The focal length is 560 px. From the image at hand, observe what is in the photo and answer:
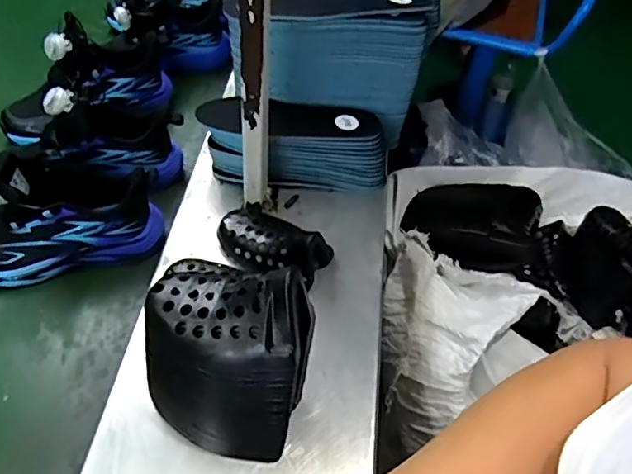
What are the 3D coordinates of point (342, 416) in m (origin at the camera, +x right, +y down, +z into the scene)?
(0.023, 0.160, 0.497)

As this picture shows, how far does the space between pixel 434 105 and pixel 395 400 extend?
67.9cm

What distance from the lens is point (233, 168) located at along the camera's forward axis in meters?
0.658

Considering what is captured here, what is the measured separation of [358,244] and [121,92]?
14.85 inches

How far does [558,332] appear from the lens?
2.367 feet

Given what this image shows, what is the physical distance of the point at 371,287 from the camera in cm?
59.0

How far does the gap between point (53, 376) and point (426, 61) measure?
1546 millimetres

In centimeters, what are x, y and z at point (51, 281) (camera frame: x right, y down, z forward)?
(-28.3, 4.7, 58.3)

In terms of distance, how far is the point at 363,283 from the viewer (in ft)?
1.943

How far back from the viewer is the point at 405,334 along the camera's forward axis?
2.300ft

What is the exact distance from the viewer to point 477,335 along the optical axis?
65.4 centimetres

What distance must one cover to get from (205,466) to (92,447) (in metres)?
0.100

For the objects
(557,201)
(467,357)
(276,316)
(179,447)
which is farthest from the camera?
(557,201)

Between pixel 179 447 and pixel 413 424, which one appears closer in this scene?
pixel 179 447

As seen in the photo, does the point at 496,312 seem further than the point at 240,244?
Yes

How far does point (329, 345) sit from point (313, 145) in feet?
0.771

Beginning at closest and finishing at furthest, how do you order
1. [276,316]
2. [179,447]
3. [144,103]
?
[276,316] → [179,447] → [144,103]

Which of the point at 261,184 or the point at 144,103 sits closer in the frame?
the point at 261,184

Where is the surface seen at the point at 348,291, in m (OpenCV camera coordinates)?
(0.034, 0.058, 0.586)

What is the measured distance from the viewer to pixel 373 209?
66.1 cm

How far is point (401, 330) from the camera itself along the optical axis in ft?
2.314

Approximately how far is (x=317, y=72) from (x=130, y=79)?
0.268 metres

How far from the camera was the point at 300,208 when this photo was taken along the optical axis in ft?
2.138
